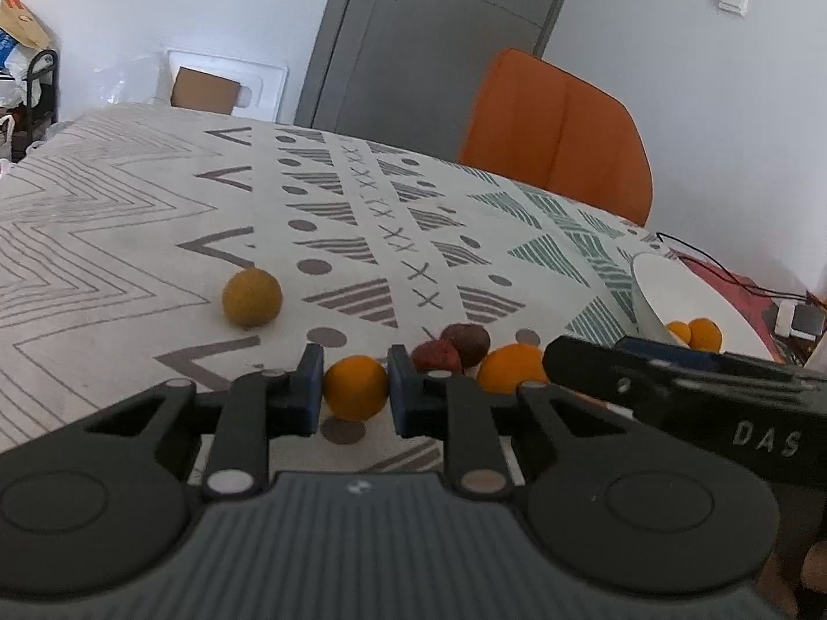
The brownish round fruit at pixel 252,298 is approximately 2.7 centimetres in width.
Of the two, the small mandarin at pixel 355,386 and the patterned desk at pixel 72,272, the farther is the patterned desk.
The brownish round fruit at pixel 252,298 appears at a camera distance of 18.3 centimetres.
